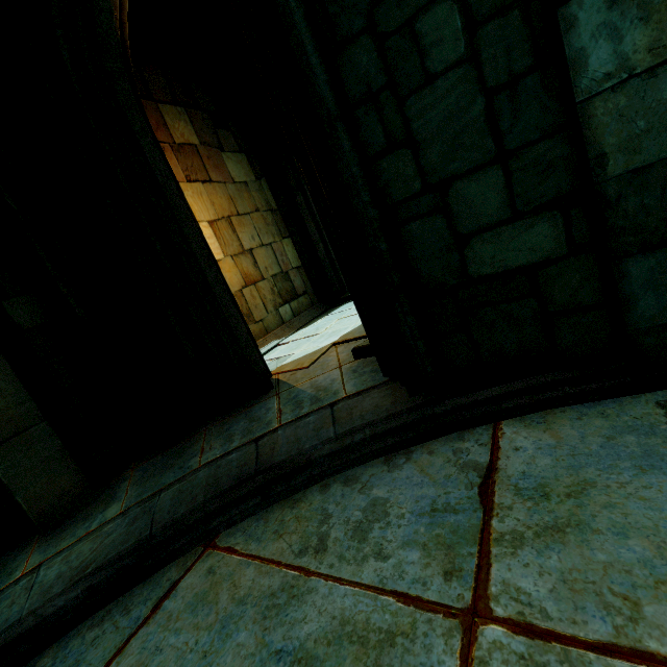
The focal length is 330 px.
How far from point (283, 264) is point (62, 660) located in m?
7.27

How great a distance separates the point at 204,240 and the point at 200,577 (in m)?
3.81

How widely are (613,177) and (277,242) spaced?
722cm

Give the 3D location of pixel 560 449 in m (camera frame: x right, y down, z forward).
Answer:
(1.17, 0.60, 1.72)

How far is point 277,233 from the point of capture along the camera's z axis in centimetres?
821

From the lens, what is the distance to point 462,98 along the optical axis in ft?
5.93

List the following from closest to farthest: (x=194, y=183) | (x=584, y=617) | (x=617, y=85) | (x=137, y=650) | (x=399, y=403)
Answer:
(x=584, y=617) < (x=617, y=85) < (x=137, y=650) < (x=399, y=403) < (x=194, y=183)

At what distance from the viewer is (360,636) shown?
1278 mm

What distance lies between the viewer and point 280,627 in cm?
143

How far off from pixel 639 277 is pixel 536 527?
1.35m

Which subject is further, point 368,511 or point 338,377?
point 338,377

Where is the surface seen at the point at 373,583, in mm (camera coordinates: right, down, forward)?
(175, 1088, 1453)

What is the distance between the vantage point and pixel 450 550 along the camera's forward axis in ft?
4.76

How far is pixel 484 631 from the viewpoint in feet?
3.74

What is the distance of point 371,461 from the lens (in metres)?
2.25

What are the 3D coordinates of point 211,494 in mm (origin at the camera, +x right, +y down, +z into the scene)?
(-933, 1227, 2541)

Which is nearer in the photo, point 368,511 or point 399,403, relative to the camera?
point 368,511

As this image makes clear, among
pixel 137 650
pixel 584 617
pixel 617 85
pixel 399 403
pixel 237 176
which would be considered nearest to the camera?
pixel 584 617

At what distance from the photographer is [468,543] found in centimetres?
145

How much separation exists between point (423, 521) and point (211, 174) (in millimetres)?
7347

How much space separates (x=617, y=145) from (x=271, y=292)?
261 inches

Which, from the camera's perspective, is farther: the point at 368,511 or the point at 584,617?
the point at 368,511

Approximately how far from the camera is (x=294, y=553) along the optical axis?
5.82 feet
